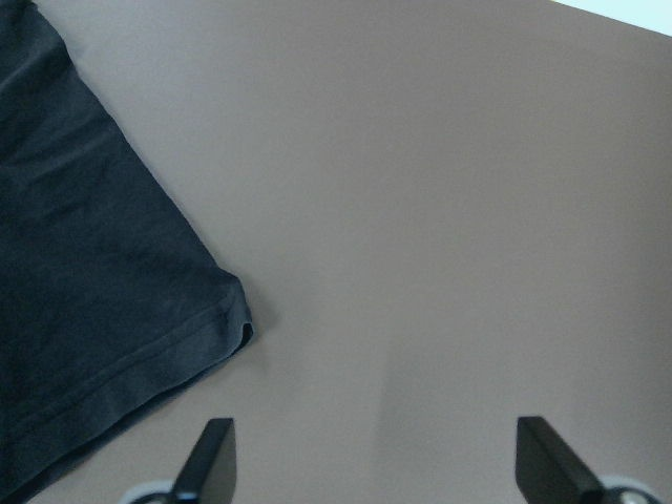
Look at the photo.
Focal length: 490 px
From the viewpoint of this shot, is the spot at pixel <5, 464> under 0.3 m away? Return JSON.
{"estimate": true}
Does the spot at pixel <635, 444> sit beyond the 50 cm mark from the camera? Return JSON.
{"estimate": false}
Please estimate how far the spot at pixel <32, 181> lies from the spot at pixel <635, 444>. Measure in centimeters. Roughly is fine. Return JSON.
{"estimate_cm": 33}
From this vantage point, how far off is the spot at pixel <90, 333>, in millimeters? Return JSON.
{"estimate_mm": 227}
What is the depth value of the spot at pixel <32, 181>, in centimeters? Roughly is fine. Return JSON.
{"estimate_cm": 26}
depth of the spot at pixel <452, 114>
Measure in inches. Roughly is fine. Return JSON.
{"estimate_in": 13}
